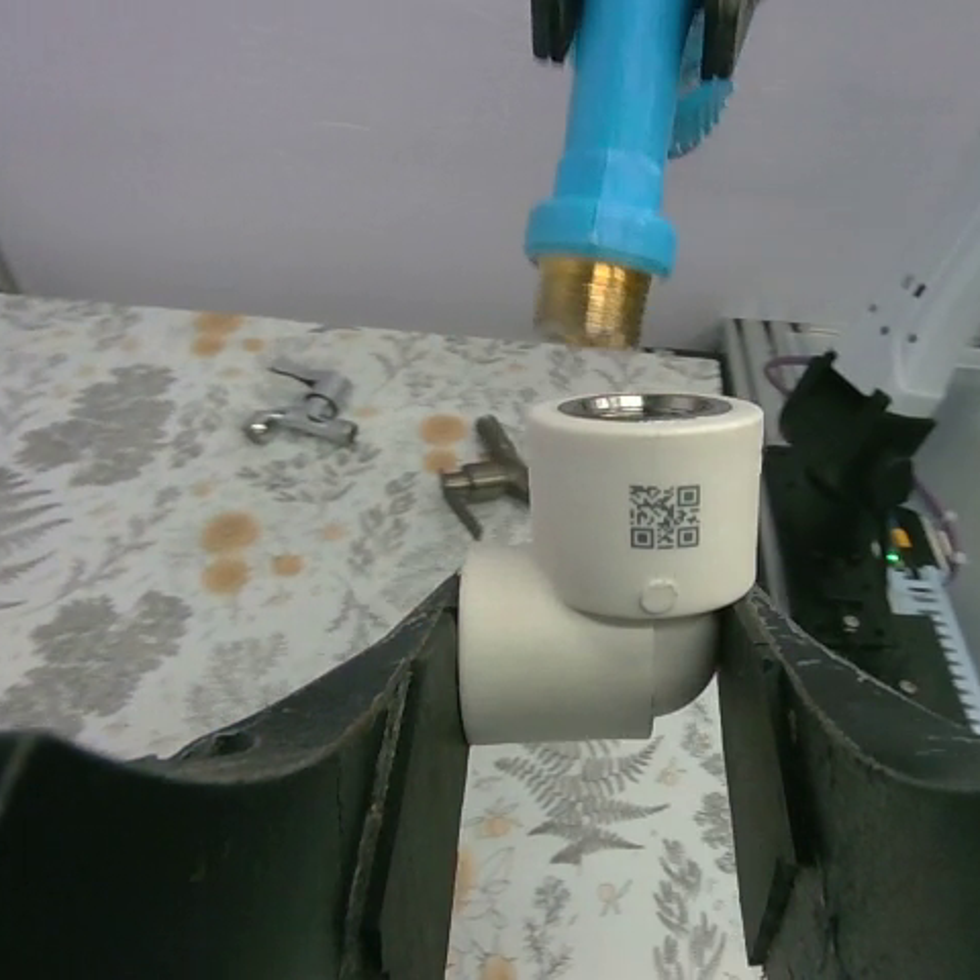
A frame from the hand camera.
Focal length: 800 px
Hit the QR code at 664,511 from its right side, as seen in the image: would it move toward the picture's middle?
yes
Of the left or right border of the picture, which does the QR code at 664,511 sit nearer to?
right
